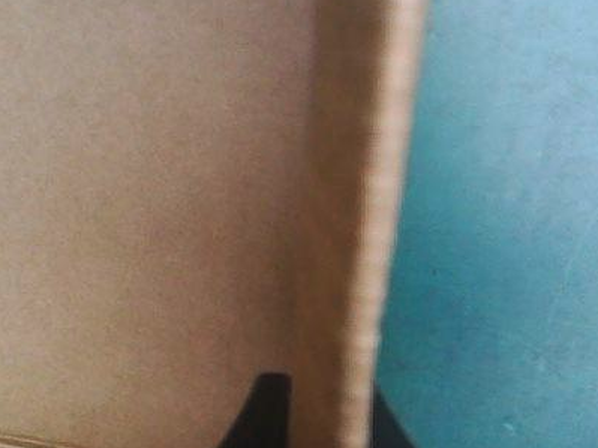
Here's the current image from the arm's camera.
Please verify whether the lens is less than 22 cm from the spot at pixel (447, 397).
Answer: Yep
Estimate how far from the lens the spot at pixel (511, 182) is. Answer in centimetres.
Answer: 15.6 cm
How far from the spot at pixel (451, 197) is the spot at pixel (284, 325) (centimetres)?
Answer: 4.6 cm
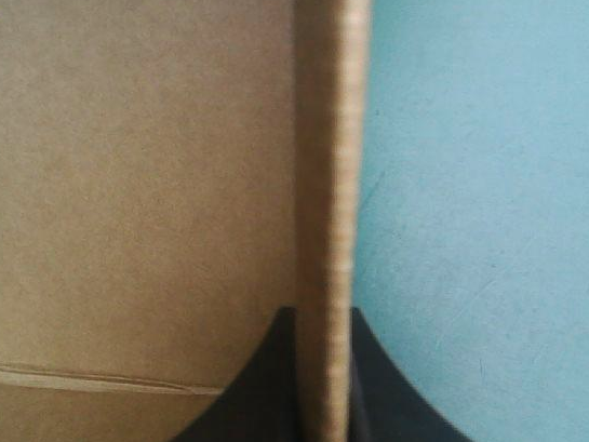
Please verify whether the lens is less than 50 cm from the spot at pixel (399, 153).
Answer: Yep
Estimate how far from the lens the spot at pixel (519, 224) is. Answer in centimetres.
Answer: 30.0 cm
How far from the spot at pixel (533, 82) is the spot at pixel (292, 321) (centimetres)?
Answer: 26.9 cm
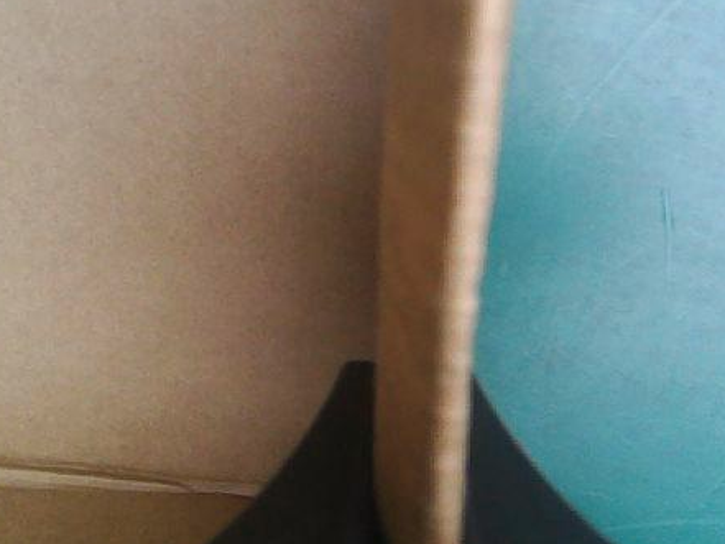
Please verify whether the lens is less than 6.8 cm from the spot at pixel (600, 253).
Answer: Nope
Estimate how far from the lens the spot at pixel (714, 56) is. Answer in centimetres.
Answer: 14.5 cm
How far from the spot at pixel (600, 253) is the spot at pixel (479, 526) (centimetres)?
Answer: 9.3 cm
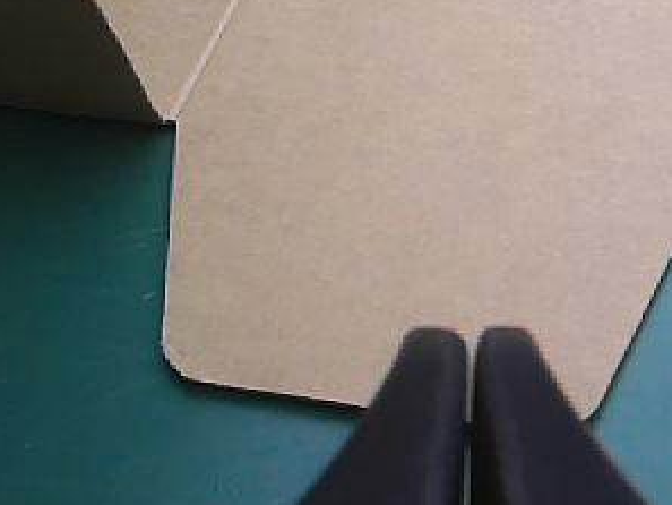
Please verify whether the lens is less than 20 cm from the spot at pixel (295, 73).
Answer: Nope
Estimate how far from the lens the spot at pixel (392, 354) is. Answer in centimetres.
Answer: 31.8 cm
How far from the spot at pixel (528, 361) is the spot at pixel (392, 354) (centimetres)?
Answer: 20.8 cm
